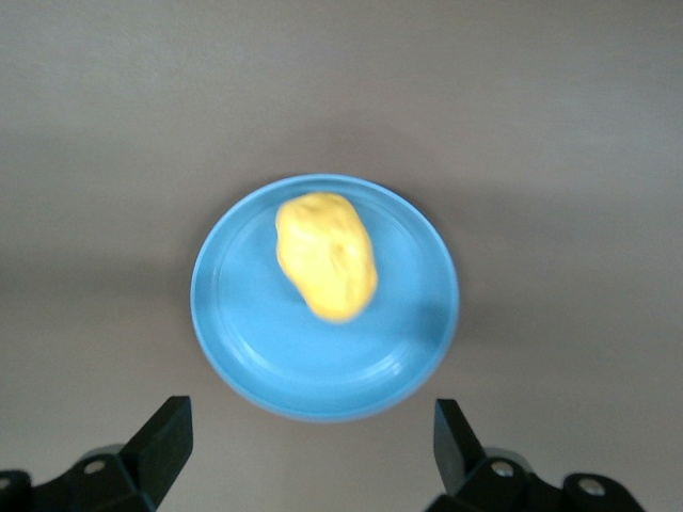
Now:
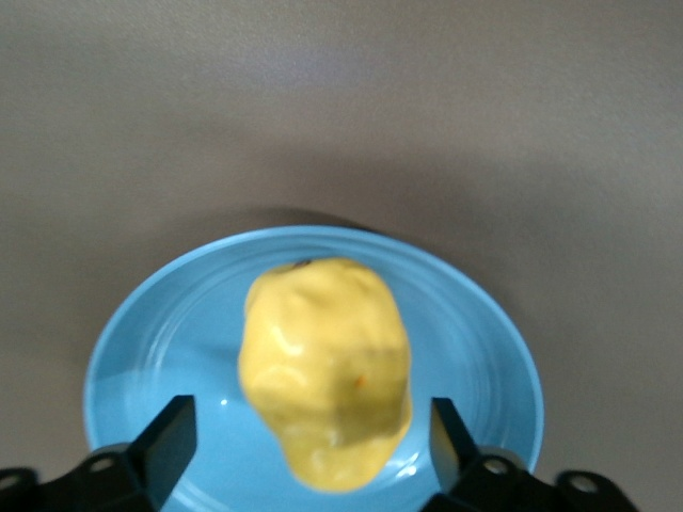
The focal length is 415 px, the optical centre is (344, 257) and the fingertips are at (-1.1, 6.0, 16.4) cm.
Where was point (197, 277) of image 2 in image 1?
[245, 218]
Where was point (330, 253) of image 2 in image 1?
[316, 191]
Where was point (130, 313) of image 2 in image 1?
[211, 243]
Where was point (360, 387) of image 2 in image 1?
[342, 252]
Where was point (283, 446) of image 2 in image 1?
[306, 296]
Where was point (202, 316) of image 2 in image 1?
[249, 243]
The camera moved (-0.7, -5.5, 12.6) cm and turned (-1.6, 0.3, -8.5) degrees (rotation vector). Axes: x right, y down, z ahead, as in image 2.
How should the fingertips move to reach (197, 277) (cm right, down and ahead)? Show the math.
In image 1: (245, 218)
Lens distortion: small
With the camera's turn undone = (245, 218) rotated by (1.6, -0.3, 8.5) degrees = (250, 192)
Shift in y = 192 - 277 = -85 px
Pixels from centre = 192 - 257 = -65 px
Depth = (focal length · move down - pixels from centre · move ahead) / shift = (415 · (-5.5) - (-65) · 12.6) / (-85) = (-2282.5 - (-819)) / (-85) = -1463.5 / (-85) = 17.2 cm
Right of the camera = (x - centre x) · depth / focal length = (197 - 344) · 17.2 / 415 = -6.1 cm
Down from the camera = (y - centre y) · depth / focal length = (277 - 257) · 17.2 / 415 = 0.8 cm
Offset = (right, down, depth) - fingertips = (-6.1, 0.8, 17.2) - (-1.1, 6.0, 16.4) = (-5.0, -5.2, 0.8) cm
Between the fingers? no
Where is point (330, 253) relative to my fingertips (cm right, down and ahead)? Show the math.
In image 1: (316, 191)
Lens distortion: small
With the camera's turn undone = (316, 191) rotated by (1.6, -0.3, 8.5) degrees = (325, 175)
Shift in y = 175 - 253 = -78 px
Pixels from centre = 175 - 257 = -82 px
Depth = (focal length · move down - pixels from centre · move ahead) / shift = (415 · (-5.5) - (-82) · 12.6) / (-78) = (-2282.5 - (-1033.2)) / (-78) = -1249.3 / (-78) = 16.0 cm
Right of the camera = (x - centre x) · depth / focal length = (330 - 344) · 16.0 / 415 = -0.5 cm
Down from the camera = (y - centre y) · depth / focal length = (253 - 257) · 16.0 / 415 = -0.2 cm
Offset = (right, down, depth) - fingertips = (-0.5, -0.2, 16.0) - (-1.1, 6.0, 16.4) = (0.6, -6.2, -0.4) cm
Between the fingers? no
